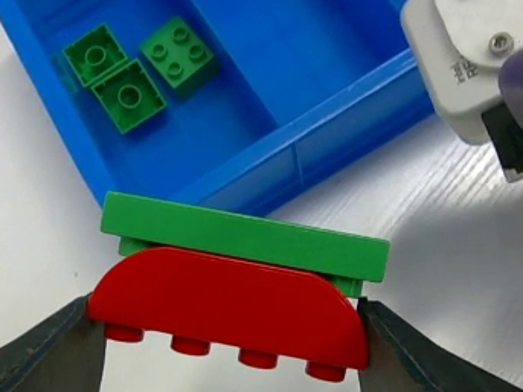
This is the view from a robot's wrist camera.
<question>Not the length, the width: how wide is the red curved lego at (188, 295)?</question>
<answer>19mm</answer>
<question>The red curved lego at (188, 295) is how far from the camera?
(A) 60mm
(B) 27mm
(C) 284mm
(D) 130mm</question>
<answer>(D) 130mm</answer>
<question>How long is the red curved lego at (188, 295) at its longest point?
(A) 59mm
(B) 173mm
(C) 101mm</question>
<answer>(A) 59mm</answer>
